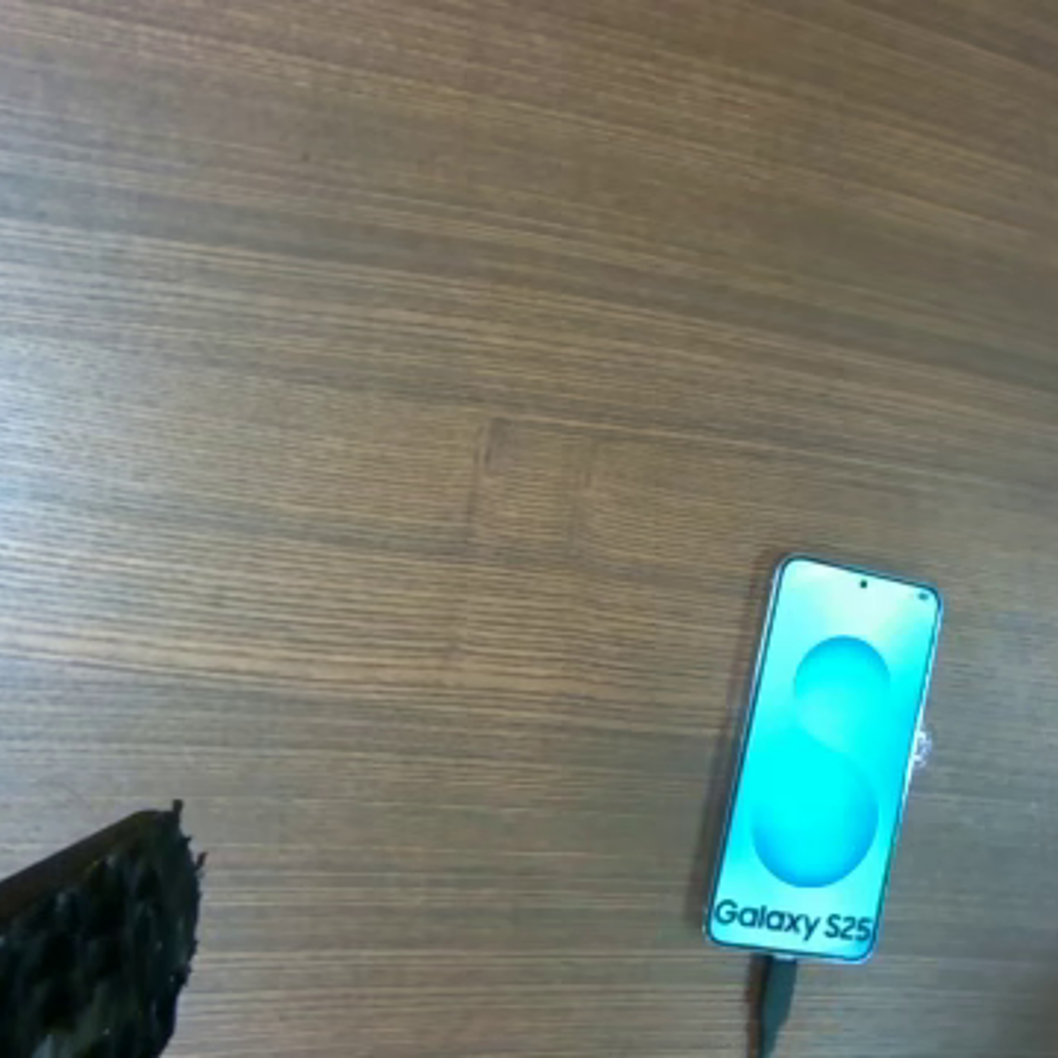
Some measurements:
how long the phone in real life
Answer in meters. 0.145 metres
